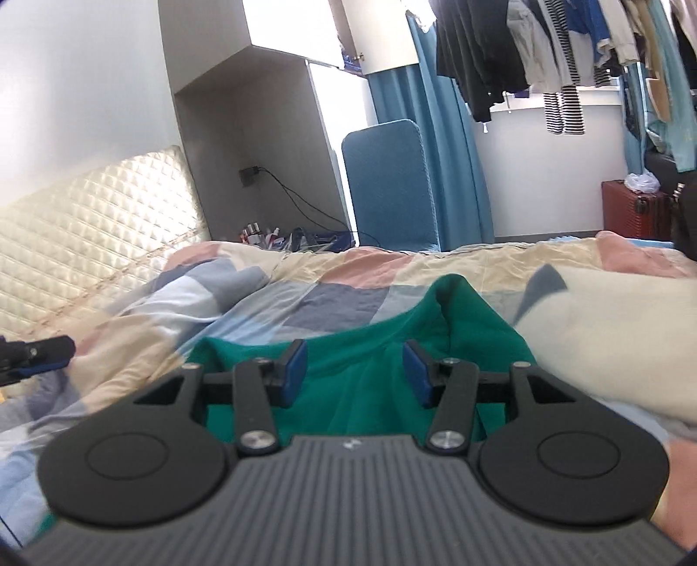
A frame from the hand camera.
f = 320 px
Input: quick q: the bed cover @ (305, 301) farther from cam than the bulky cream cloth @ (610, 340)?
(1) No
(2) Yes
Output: (2) Yes
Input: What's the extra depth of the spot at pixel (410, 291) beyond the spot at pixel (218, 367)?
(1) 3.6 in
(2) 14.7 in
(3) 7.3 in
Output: (3) 7.3 in
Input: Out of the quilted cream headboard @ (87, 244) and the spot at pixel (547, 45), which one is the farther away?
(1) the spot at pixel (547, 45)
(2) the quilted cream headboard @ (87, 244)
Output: (1) the spot at pixel (547, 45)
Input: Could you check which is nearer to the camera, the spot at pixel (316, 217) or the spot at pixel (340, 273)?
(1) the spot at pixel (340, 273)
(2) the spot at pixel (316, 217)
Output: (1) the spot at pixel (340, 273)
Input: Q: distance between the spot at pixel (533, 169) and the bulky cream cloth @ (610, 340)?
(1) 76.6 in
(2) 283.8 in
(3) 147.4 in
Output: (1) 76.6 in
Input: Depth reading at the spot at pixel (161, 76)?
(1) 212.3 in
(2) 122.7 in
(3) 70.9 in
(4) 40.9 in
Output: (4) 40.9 in
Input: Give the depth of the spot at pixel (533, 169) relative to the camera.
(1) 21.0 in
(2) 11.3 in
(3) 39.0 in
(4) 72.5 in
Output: (4) 72.5 in
